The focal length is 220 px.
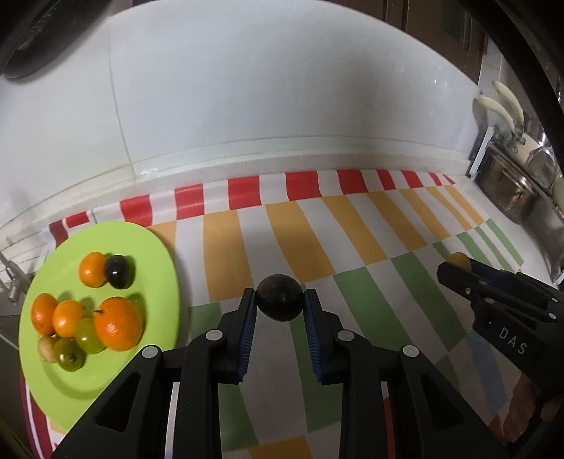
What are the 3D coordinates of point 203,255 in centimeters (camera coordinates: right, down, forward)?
(-7.1, 1.4, 19.5)

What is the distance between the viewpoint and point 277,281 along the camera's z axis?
115 millimetres

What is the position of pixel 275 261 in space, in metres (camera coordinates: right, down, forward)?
(-0.004, 0.019, 0.196)

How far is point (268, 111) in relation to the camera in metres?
0.21

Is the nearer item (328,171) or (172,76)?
(172,76)

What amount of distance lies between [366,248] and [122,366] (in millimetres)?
247

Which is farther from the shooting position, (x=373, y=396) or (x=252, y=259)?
(x=252, y=259)

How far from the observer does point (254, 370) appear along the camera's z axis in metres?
0.13

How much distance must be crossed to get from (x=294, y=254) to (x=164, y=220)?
5.98 inches

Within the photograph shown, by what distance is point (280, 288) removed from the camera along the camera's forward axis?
0.11 meters

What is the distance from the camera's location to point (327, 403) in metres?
0.11

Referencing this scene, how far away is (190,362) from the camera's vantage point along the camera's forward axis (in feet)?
0.20

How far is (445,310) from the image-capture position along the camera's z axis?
160 mm

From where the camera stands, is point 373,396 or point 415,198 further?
point 415,198

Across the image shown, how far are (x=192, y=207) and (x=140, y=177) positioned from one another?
7.6 cm

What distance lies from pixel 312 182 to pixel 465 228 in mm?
261

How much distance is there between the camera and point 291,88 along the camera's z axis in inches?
7.89
